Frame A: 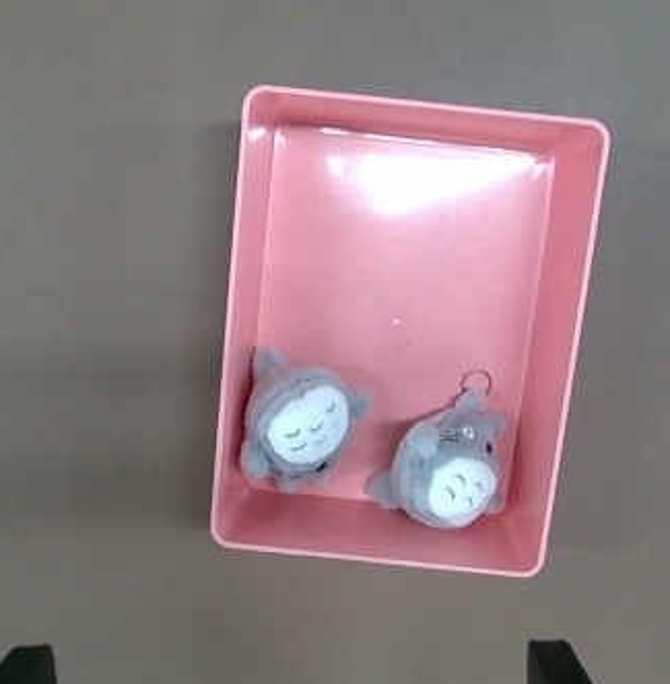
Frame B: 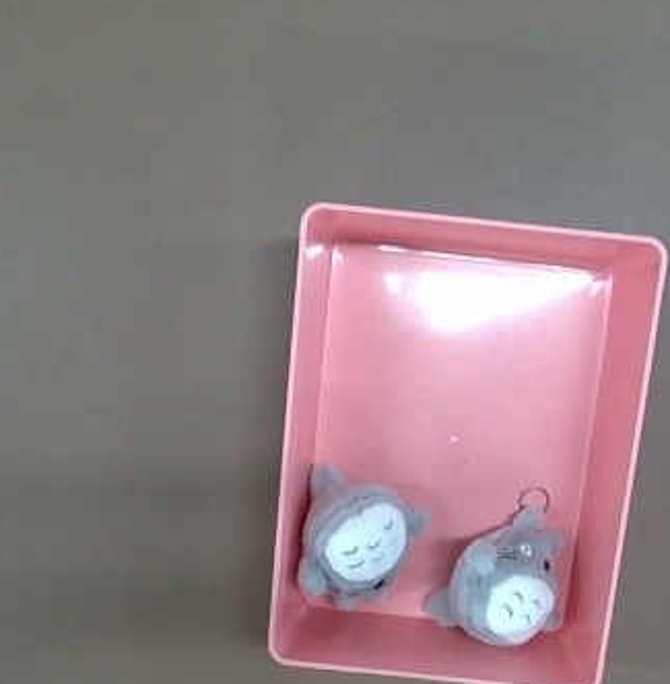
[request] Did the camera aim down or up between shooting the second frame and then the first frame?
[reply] Down
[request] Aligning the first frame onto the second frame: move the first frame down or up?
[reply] Down
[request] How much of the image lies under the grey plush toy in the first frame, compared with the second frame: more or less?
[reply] More
